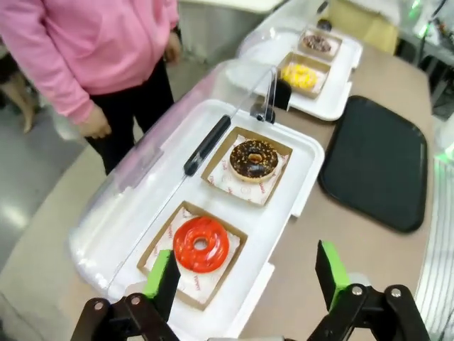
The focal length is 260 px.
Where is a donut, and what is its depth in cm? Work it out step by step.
Pixel: (201, 229)
Edge pixels: (201, 217), (201, 273)
Span in pixels = 273 - 217 = 56 px
True span ≈ 9.2 cm
Depth = focal length × true span / span in pixels = 260 × 9.2 / 56 = 42.7 cm
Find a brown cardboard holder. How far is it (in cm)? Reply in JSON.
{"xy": [193, 209], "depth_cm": 44.7}
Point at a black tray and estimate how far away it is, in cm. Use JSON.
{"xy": [374, 170], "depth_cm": 51.1}
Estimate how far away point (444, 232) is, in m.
0.55
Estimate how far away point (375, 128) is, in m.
0.57
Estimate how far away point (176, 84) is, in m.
1.97
